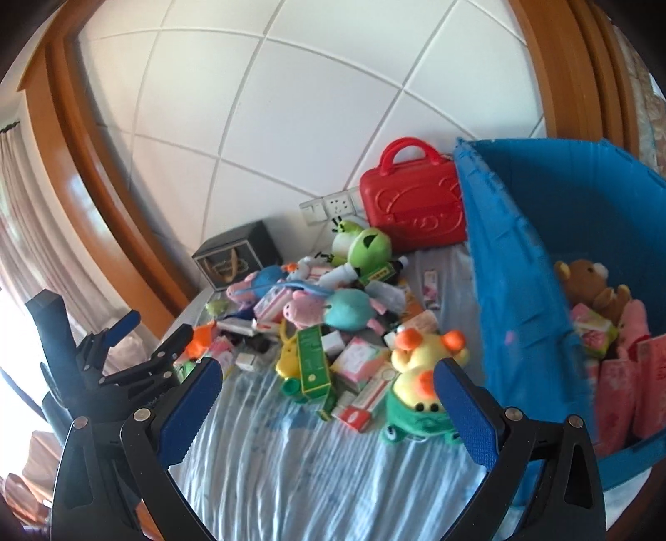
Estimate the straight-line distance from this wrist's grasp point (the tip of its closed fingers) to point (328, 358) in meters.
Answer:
0.38

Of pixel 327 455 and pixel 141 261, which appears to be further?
pixel 141 261

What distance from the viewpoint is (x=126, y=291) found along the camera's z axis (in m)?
0.97

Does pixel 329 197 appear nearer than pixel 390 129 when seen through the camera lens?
No

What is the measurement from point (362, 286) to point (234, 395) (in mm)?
403

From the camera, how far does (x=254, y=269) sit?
0.83 metres

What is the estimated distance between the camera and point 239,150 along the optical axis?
0.74 m

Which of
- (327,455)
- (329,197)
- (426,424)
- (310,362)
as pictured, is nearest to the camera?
(426,424)

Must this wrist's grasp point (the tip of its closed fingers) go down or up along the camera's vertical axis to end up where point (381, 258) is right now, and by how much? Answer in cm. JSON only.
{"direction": "up", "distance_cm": 9.7}

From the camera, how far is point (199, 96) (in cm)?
61.2

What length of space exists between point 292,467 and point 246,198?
2.699ft

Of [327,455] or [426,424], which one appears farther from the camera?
[327,455]

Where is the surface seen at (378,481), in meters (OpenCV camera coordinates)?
(0.078, 0.306, 0.309)

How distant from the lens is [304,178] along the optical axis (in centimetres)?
76.8

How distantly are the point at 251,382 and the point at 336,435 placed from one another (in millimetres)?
267

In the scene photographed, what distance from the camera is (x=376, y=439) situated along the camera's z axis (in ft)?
1.23

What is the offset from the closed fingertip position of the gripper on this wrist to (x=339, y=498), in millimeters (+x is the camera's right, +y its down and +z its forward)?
(16, 301, 174)

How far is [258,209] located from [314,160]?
0.919 ft

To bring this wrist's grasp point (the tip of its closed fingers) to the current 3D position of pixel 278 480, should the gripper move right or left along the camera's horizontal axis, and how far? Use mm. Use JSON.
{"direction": "left", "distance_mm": 90}

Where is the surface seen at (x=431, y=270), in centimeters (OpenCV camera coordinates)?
(25.6, -3.5, 60.3)

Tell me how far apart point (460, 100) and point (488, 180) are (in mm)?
471

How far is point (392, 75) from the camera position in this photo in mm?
499

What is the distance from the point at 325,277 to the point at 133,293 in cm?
100.8

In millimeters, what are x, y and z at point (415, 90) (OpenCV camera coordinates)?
(229, -513, 511)

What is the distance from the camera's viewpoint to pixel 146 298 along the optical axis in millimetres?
981

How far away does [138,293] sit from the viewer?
3.181 feet

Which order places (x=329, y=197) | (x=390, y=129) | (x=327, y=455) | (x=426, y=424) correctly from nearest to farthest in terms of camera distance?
(x=426, y=424), (x=327, y=455), (x=390, y=129), (x=329, y=197)
